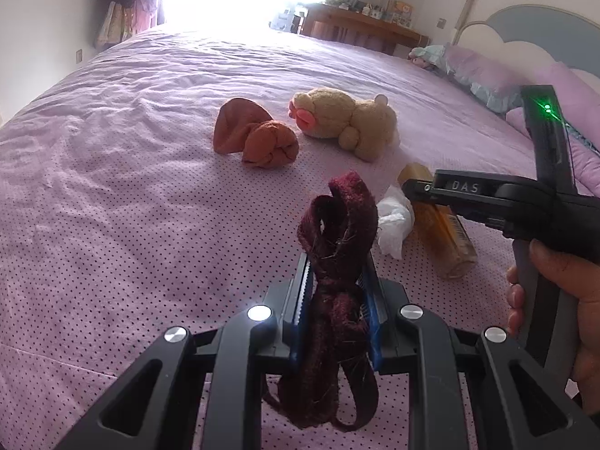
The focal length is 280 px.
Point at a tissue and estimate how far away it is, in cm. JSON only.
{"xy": [395, 210], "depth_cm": 22.4}
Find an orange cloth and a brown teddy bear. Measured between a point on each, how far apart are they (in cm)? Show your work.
Orange cloth: at (244, 127), depth ≈ 25.1 cm
Brown teddy bear: at (362, 125), depth ≈ 30.5 cm
Difference in the image plane ≈ 11.8 cm
Depth difference = 30.5 - 25.1 = 5.4 cm
Total distance = √(difference in the image plane² + depth difference²) = √(11.8² + 5.4²) = 13.0 cm
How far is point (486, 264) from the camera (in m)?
0.236
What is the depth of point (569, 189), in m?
0.116
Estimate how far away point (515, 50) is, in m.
1.311
